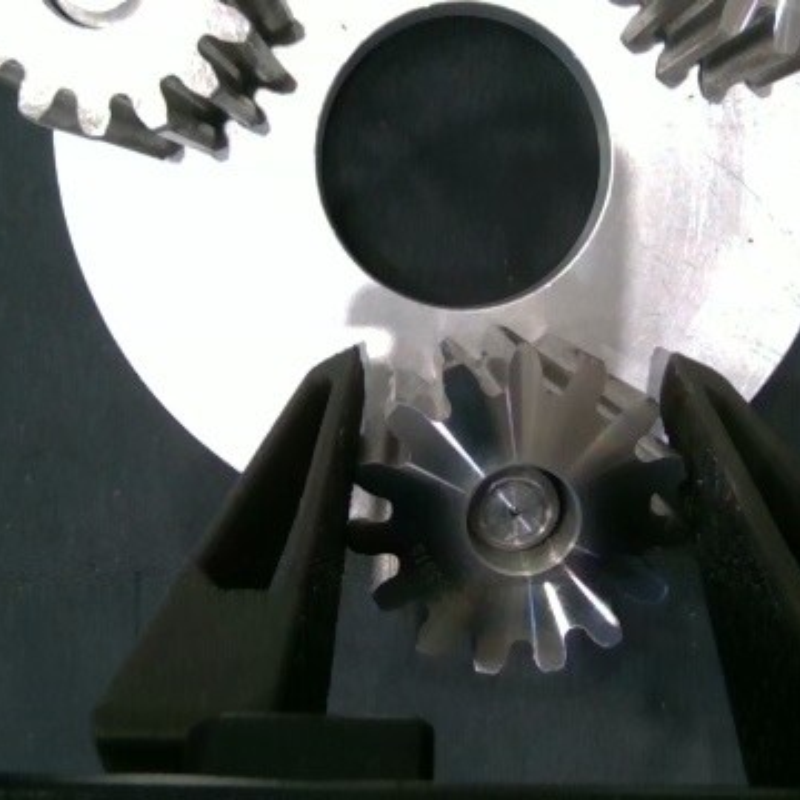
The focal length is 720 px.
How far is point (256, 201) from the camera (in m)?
0.12
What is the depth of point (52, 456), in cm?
13.9
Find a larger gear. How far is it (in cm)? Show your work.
Position in the image: (514, 530)
Edges: (358, 477), (669, 542)
Span in pixels = √((669 − 358)² + (542 − 477)²) = 318 px
Real span ≈ 4.7 cm
Depth = focal length × real span / span in pixels = 720 × 4.7 / 318 = 10.6 cm
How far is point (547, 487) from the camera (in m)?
0.10
